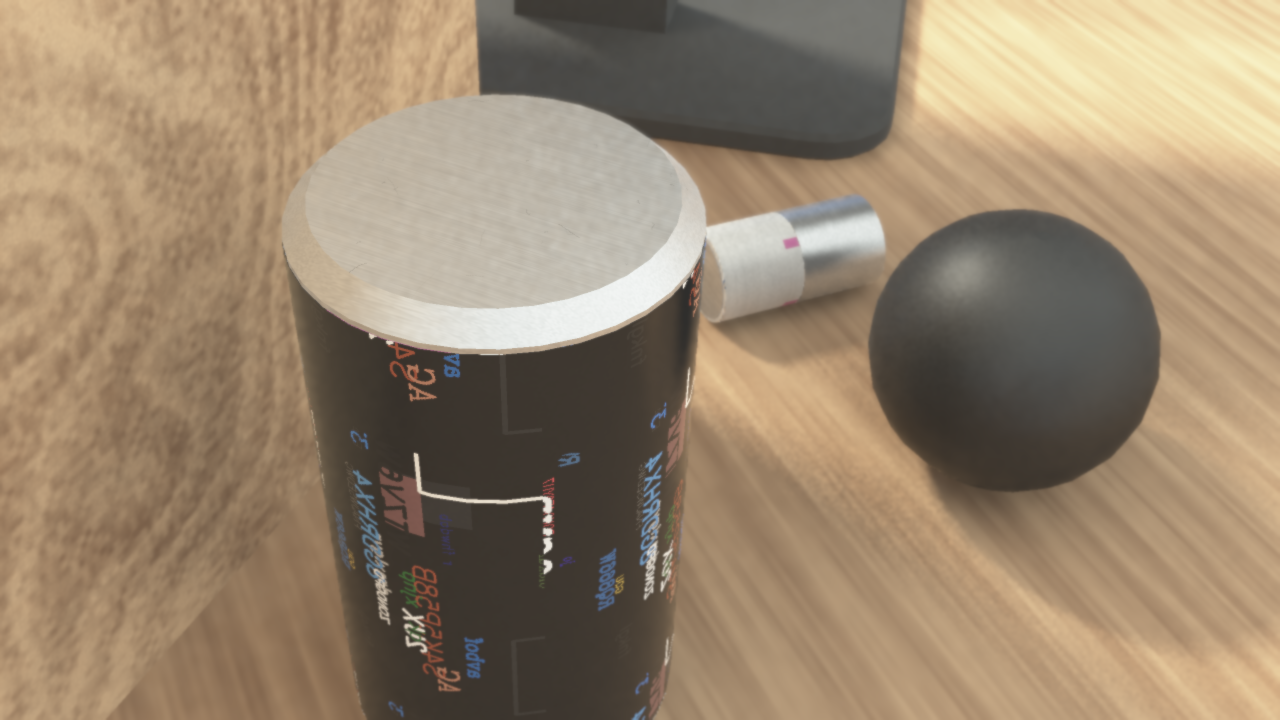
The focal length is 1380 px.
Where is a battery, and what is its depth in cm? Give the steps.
Pixel: (790, 256)
Endpoints: (776, 211), (799, 301)
Apparent size = sqrt((799 - 776)**2 + (301 - 211)**2) = 93 px
True size ~ 2.5 cm
Distance from the camera = focal length * true size / apparent size = 1380 * 2.5 / 93 = 37.1 cm
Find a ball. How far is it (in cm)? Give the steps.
Pixel: (1014, 350)
Endpoints: (868, 350), (1160, 350)
Apparent size = 1160 - 868 = 292 px
True size ~ 6.4 cm
Distance from the camera = focal length * true size / apparent size = 1380 * 6.4 / 292 = 30.2 cm
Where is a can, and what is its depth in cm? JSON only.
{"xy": [501, 403], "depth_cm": 19.9}
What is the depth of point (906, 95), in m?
0.481
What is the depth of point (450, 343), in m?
0.192
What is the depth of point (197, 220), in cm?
26.0
